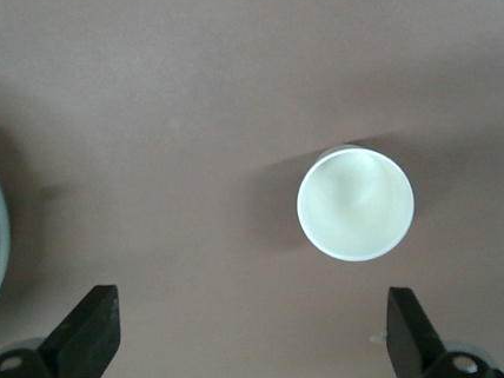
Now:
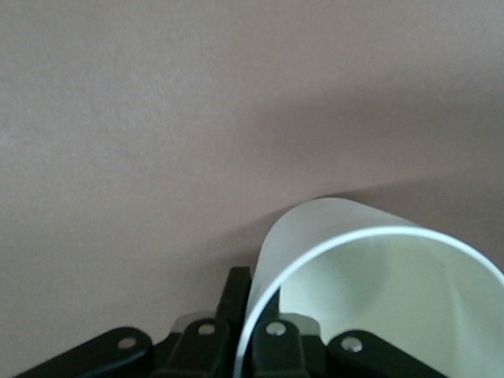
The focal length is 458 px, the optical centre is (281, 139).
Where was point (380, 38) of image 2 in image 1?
[368, 77]
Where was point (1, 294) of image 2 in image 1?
[170, 201]
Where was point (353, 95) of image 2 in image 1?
[353, 106]
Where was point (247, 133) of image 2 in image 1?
[299, 123]
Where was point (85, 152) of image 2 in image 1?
[215, 130]
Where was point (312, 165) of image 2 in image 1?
[331, 140]
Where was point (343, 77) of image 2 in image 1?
[348, 96]
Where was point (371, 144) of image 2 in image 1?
[361, 130]
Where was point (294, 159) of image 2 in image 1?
[322, 137]
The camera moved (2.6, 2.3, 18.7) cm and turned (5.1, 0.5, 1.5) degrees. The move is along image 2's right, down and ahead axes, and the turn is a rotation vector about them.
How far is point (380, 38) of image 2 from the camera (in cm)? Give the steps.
Match in image 1: (368, 77)
Lens distortion: small
With the camera's turn undone = (368, 77) rotated by (-5.1, -0.5, -1.5) degrees = (362, 116)
Disparity in y = 116 − 38 = 78 px
Pixels from centre = 116 − 139 = -23 px
Depth = (focal length × move down − pixels from centre × move ahead) ÷ disparity = (458 × 2.3 − (-23) × 18.7) ÷ 78 = (1053.4 − (-430.1)) ÷ 78 = 1483.5 ÷ 78 = 19.0 cm
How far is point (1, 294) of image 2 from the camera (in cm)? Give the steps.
Match in image 1: (170, 201)
Lens distortion: small
With the camera's turn undone = (170, 201) rotated by (-5.1, -0.5, -1.5) degrees = (166, 246)
Disparity in x = 166 − 1 = 165 px
Pixels from centre = 166 − 281 = -115 px
Depth = (focal length × move right − pixels from centre × move ahead) ÷ disparity = (458 × 2.6 − (-115) × 18.7) ÷ 165 = (1190.8 − (-2150.5)) ÷ 165 = 3341.3 ÷ 165 = 20.3 cm
